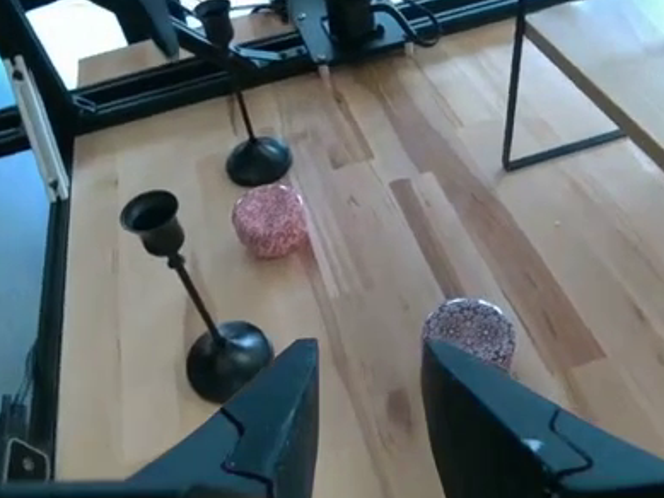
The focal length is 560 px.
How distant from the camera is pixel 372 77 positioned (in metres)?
0.650

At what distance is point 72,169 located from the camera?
0.616 metres

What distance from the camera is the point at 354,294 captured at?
1.503 ft

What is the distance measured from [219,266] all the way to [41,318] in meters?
0.163

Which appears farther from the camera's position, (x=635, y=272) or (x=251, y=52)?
(x=251, y=52)

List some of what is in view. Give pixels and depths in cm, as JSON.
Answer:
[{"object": "purple patterned tin", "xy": [470, 328], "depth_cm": 37.9}]

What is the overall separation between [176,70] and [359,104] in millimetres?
240

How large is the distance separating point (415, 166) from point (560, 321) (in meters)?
0.208

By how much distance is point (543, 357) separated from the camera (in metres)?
0.401

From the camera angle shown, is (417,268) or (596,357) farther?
(417,268)

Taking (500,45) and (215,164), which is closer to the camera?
(215,164)

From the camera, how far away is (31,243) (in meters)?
1.761

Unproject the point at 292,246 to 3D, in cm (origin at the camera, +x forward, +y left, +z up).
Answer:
(48.6, 3.5, 0.2)

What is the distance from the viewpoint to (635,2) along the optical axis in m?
0.415

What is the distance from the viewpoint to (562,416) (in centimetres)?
7.2

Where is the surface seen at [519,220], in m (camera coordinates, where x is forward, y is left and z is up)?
(0.485, -0.164, 0.024)

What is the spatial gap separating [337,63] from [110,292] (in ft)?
1.227

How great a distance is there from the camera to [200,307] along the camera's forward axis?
14.55 inches
